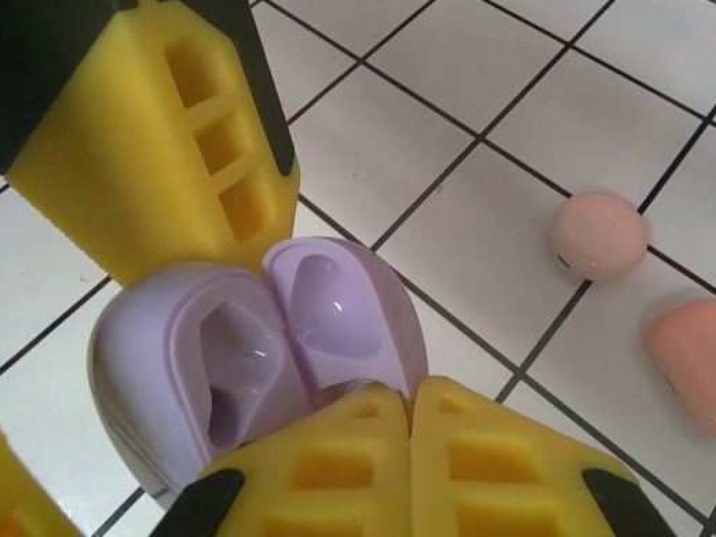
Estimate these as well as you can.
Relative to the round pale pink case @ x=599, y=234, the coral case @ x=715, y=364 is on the right in the image.
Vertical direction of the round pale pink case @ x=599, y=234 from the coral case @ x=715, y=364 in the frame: up
